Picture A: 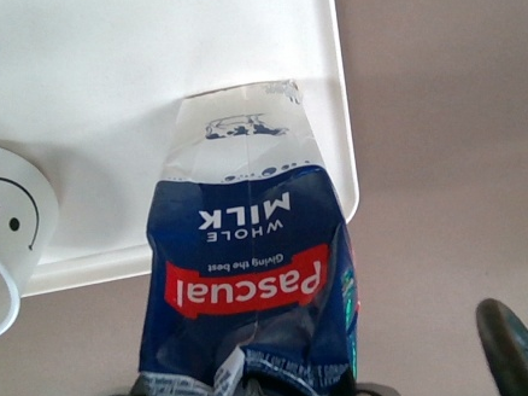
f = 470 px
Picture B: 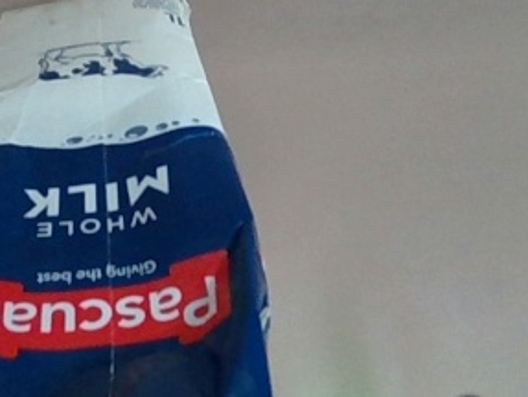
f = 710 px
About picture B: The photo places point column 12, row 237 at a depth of 5.8 inches.
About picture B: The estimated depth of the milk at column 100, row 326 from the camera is 5.2 inches.
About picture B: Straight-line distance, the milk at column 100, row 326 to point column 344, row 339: 16.8 inches.
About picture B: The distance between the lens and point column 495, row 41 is 17.2 inches.
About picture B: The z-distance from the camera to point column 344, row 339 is 21.3 inches.
